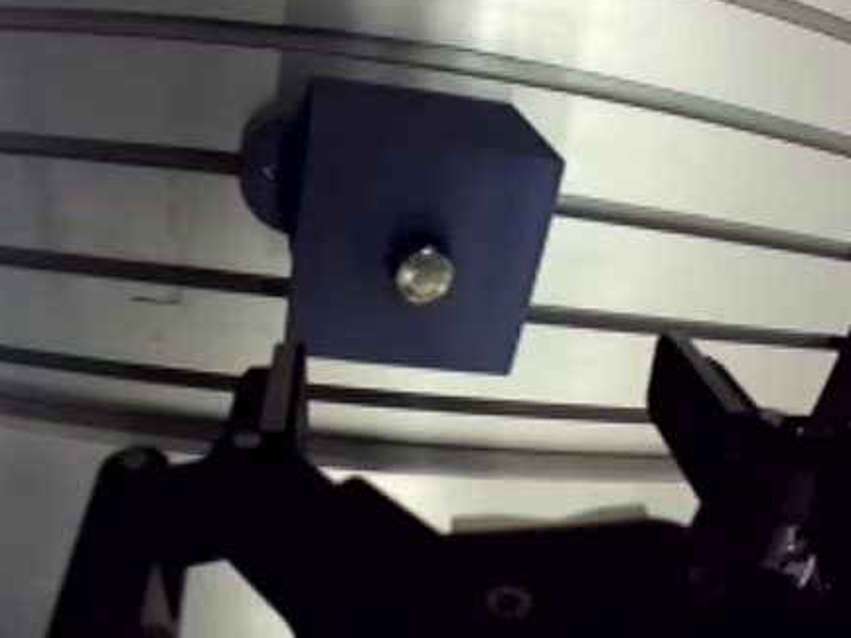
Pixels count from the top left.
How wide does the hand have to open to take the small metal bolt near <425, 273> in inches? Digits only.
0.7
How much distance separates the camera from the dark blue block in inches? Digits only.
8.3
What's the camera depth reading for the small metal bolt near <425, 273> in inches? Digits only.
8.5
